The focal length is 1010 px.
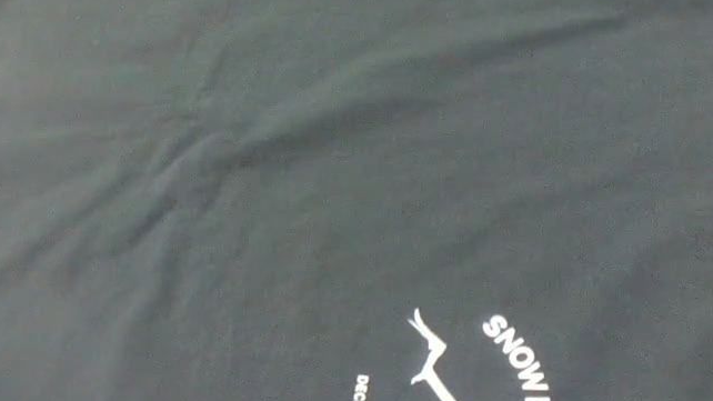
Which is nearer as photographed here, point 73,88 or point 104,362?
point 104,362

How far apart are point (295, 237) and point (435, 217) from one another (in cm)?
6.1

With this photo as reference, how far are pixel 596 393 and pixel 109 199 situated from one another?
23.4 cm

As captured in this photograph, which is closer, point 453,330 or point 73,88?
point 453,330

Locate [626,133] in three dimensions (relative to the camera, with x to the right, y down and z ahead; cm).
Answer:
(11.5, -2.8, 43.8)

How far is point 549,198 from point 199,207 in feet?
0.508

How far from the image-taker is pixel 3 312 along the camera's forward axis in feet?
1.452

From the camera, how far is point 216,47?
1.658ft

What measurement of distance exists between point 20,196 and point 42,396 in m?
0.107

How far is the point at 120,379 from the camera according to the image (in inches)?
16.37

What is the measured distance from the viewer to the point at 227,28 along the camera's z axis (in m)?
0.511

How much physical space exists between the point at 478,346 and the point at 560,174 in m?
0.086

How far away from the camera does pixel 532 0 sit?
48.5 cm

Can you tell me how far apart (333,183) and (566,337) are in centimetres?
12.4

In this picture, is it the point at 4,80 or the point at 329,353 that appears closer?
the point at 329,353

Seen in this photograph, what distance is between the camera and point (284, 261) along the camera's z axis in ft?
1.422

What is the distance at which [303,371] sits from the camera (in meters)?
0.404

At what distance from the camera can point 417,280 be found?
0.418 metres

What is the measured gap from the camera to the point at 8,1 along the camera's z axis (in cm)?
55.2

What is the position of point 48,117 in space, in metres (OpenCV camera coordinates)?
(-0.154, -0.042, 0.502)

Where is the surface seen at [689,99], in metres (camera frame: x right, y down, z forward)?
(0.142, -0.043, 0.442)
